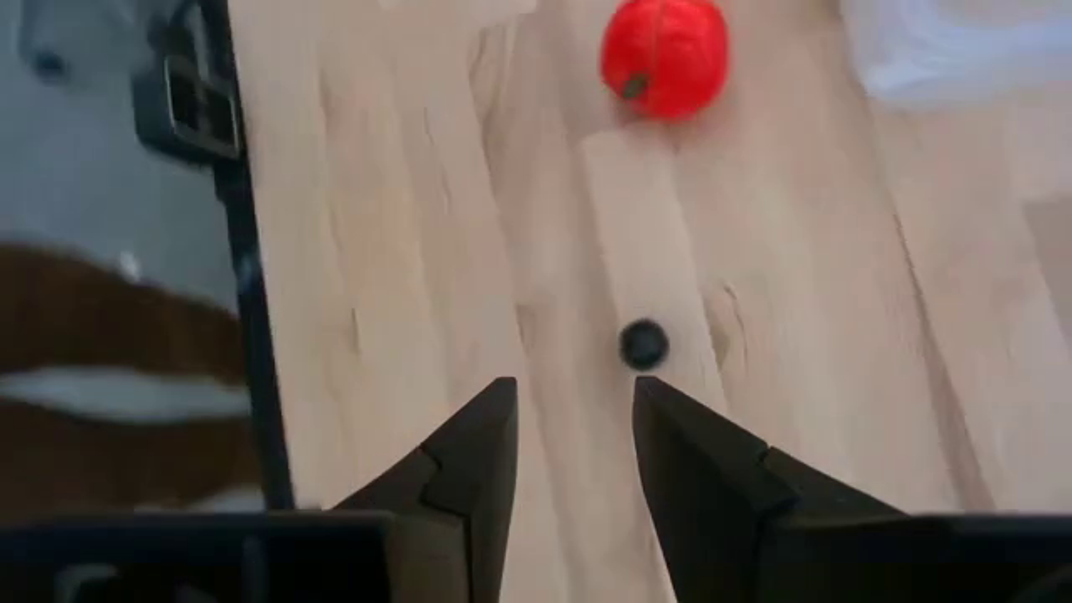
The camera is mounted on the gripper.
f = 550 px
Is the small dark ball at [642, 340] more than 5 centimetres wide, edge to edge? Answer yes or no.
no
